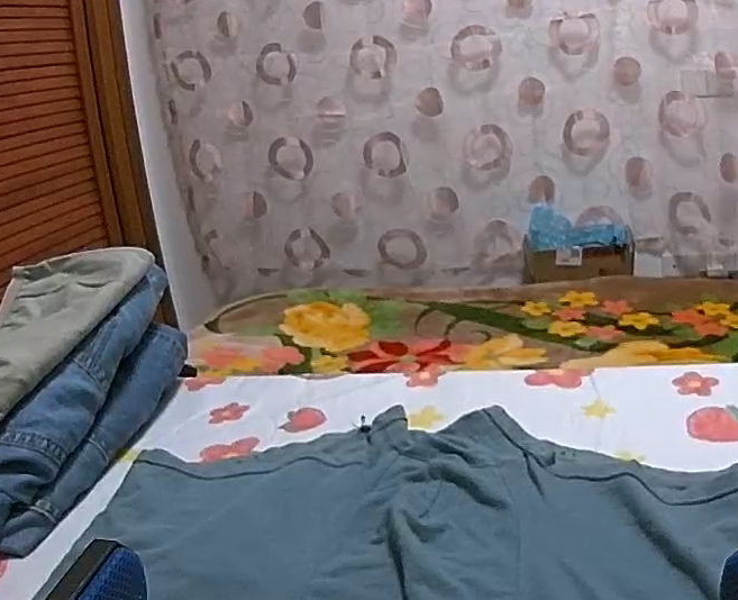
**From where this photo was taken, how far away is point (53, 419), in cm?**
46.5 centimeters

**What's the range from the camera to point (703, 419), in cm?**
43.8 centimeters

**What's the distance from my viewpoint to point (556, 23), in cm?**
200.2 centimeters

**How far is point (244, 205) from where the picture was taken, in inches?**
96.0 inches

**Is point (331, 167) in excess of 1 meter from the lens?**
yes

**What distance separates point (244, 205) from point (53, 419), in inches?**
79.8 inches

